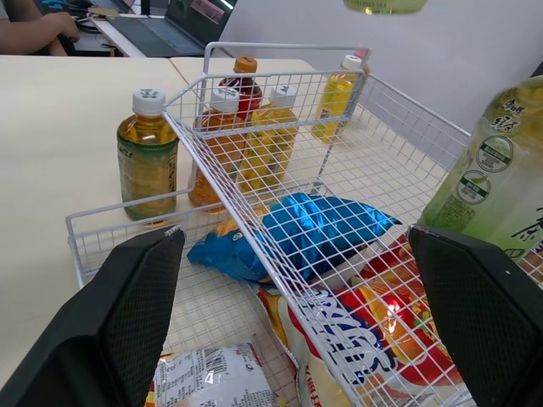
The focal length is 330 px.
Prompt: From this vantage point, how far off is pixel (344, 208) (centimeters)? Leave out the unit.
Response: 32.1

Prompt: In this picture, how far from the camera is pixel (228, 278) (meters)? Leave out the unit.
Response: 0.344

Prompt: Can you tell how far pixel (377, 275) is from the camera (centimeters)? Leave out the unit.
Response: 28.3

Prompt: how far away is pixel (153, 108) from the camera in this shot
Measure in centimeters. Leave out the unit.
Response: 29.9

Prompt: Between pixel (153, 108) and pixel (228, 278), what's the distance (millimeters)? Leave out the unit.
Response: 181

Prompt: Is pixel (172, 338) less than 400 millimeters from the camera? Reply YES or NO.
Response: YES

